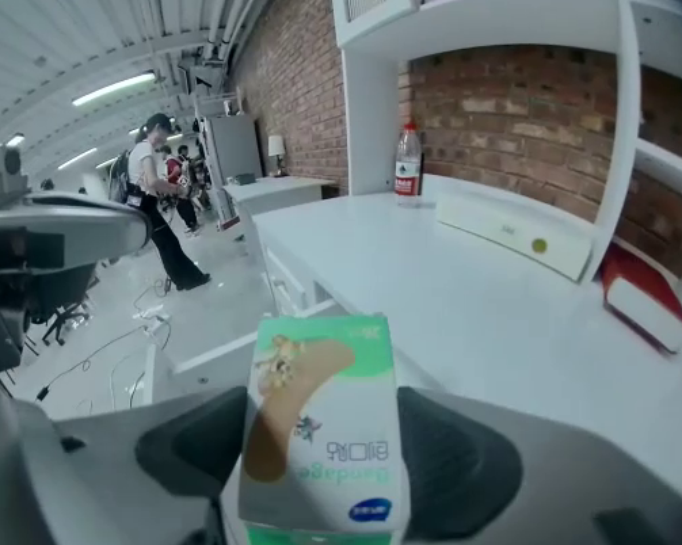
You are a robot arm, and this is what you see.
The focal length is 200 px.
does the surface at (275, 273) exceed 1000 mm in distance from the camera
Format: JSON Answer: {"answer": false}
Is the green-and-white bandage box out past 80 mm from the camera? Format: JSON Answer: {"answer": false}
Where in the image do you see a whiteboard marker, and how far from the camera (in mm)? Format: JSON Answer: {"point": null, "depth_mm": null}
